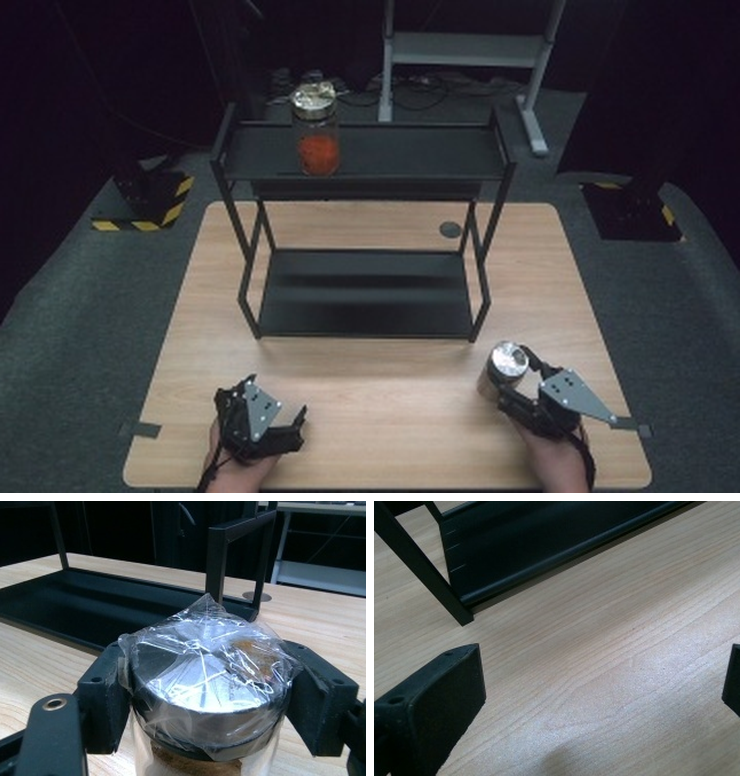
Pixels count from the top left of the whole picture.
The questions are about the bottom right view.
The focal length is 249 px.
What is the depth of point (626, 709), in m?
0.146
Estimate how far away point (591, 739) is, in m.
0.141
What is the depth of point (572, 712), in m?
0.153
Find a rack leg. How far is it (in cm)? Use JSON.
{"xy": [421, 574], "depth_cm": 17.7}
